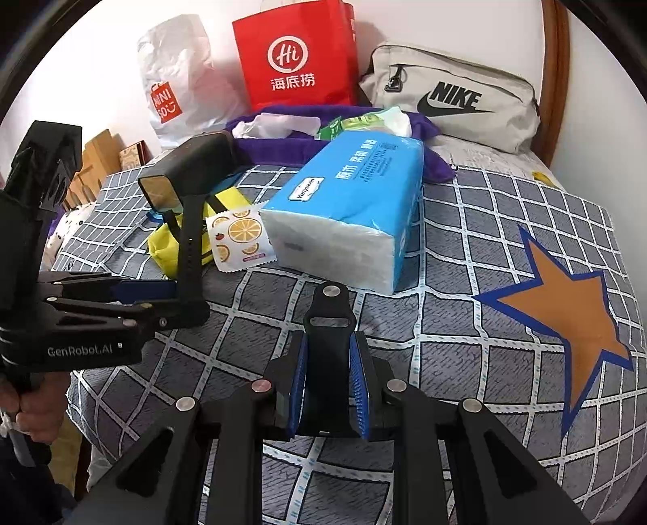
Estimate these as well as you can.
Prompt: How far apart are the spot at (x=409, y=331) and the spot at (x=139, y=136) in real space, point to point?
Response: 1.057m

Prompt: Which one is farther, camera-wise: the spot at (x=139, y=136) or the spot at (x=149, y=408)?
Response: The spot at (x=139, y=136)

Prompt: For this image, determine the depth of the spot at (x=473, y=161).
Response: 0.295m

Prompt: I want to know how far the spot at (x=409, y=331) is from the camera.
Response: 0.142m

